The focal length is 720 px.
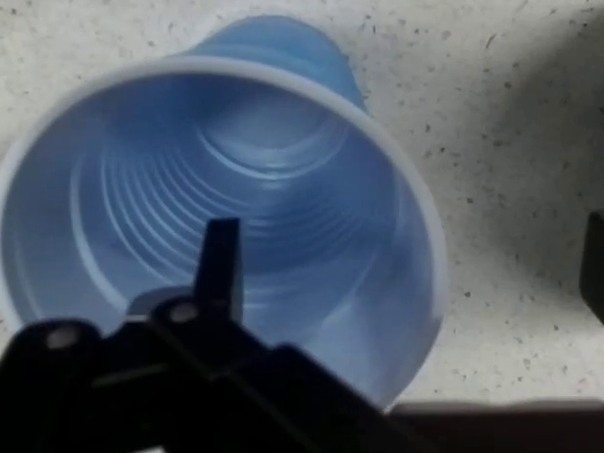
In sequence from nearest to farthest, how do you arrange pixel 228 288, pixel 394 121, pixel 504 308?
pixel 228 288
pixel 394 121
pixel 504 308

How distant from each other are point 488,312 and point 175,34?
16.0 cm

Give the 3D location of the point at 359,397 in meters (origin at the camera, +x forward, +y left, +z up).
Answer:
(0.093, -0.007, -0.021)

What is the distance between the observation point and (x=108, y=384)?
0.366ft

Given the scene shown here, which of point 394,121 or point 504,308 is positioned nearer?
point 394,121

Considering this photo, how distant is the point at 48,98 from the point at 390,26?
12.8 cm

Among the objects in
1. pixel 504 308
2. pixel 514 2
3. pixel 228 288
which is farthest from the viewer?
pixel 504 308

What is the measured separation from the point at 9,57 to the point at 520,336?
22.3 centimetres

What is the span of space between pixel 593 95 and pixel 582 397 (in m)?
0.13

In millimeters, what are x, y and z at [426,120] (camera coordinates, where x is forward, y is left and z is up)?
(253, -43, 38)

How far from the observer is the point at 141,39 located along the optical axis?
24.9 cm

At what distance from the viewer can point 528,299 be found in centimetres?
28.3

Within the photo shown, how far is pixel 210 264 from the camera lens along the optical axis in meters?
0.14

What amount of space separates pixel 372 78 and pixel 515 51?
4.8 cm

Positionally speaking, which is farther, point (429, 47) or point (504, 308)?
point (504, 308)

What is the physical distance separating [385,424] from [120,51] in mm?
200

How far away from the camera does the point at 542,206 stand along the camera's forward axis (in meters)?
0.26

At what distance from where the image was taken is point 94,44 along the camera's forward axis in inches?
9.89

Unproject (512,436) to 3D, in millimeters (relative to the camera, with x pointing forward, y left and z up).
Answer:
(94, -26, -26)

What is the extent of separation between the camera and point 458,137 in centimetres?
25.5

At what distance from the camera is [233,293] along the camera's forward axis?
0.434ft

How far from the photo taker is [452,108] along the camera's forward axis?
0.25 meters
